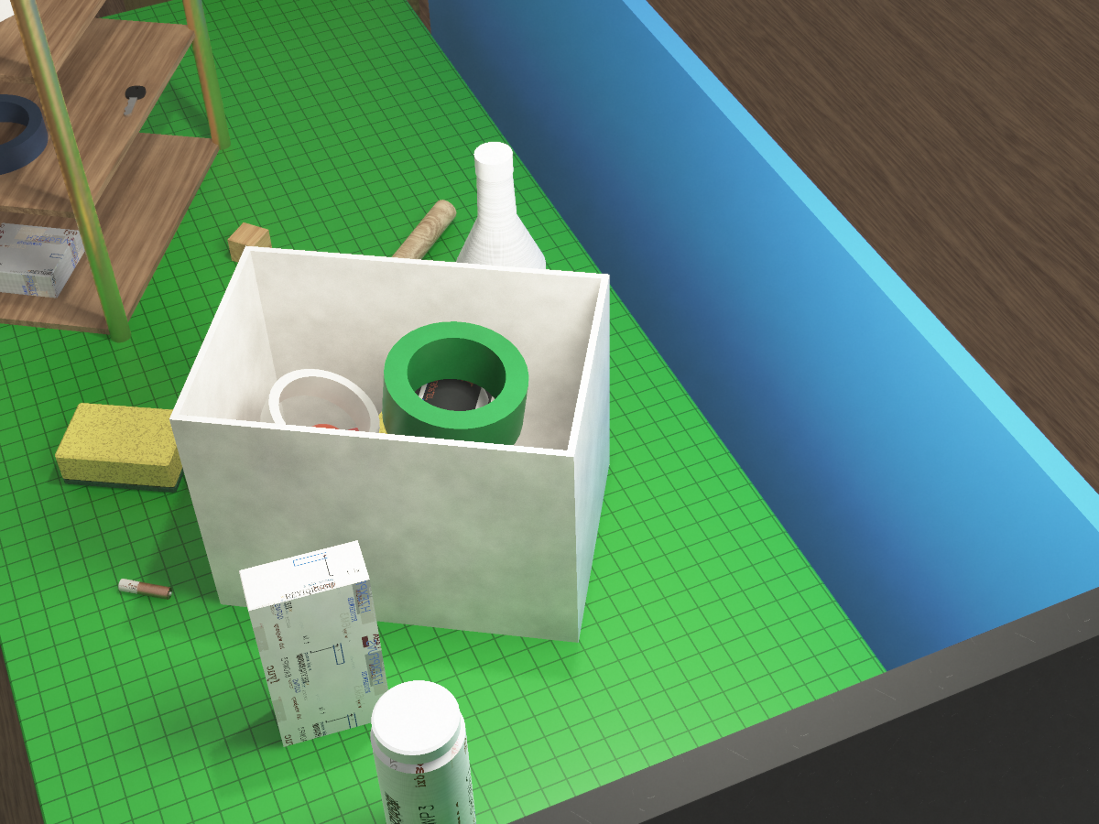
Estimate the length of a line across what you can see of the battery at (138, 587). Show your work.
Physical span ≈ 4.7 cm
Edge pixels: (118, 584), (171, 593)
Apparent span = √((171 - 118)² + (593 - 584)²) = 54 px
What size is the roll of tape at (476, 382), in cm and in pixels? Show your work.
Physical span ≈ 10.9 cm
Edge pixels: (384, 374), (527, 387)
Apparent span = √((527 - 384)² + (387 - 374)²) = 144 px
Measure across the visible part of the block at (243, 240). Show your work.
Physical span ≈ 4.2 cm
Edge pixels: (229, 247), (268, 230)
Apparent span = √((268 - 229)² + (247 - 230)²) = 43 px
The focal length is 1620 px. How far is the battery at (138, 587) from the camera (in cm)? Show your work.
Distance = focal length × physical span / apparent span = 1620 × 4.7 / 54 = 141.0 cm
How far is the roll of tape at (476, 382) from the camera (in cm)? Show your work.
Distance = focal length × physical span / apparent span = 1620 × 10.9 / 144 = 122.6 cm
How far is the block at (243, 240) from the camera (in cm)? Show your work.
Distance = focal length × physical span / apparent span = 1620 × 4.2 / 43 = 158.2 cm
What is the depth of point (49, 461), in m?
1.47
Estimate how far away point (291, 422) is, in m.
1.47
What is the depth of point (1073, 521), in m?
1.10
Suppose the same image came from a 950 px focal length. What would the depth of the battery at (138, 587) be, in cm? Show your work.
Distance = focal length × physical span / apparent span = 950 × 4.7 / 54 = 82.7 cm
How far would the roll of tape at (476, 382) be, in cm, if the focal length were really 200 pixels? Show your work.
Distance = focal length × physical span / apparent span = 200 × 10.9 / 144 = 15.1 cm
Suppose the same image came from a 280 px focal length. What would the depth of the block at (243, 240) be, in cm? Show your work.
Distance = focal length × physical span / apparent span = 280 × 4.2 / 43 = 27.3 cm
